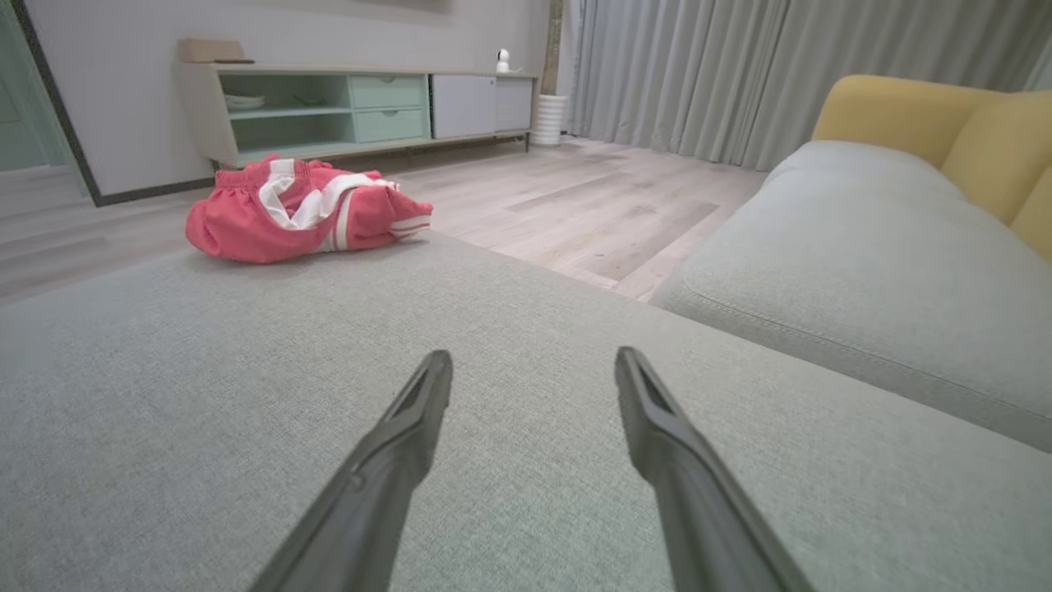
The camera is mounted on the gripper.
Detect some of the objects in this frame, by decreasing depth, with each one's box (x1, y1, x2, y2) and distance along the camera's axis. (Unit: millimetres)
white plant pot: [530, 95, 568, 146]; 3148 mm
gray curtain: [570, 0, 1052, 170]; 2939 mm
white bowl: [224, 95, 265, 110]; 1582 mm
wooden TV cabinet: [174, 62, 538, 168]; 1527 mm
brown box: [178, 39, 245, 62]; 1486 mm
yellow and gray sofa: [651, 76, 1052, 451]; 562 mm
red shorts: [186, 156, 432, 263]; 354 mm

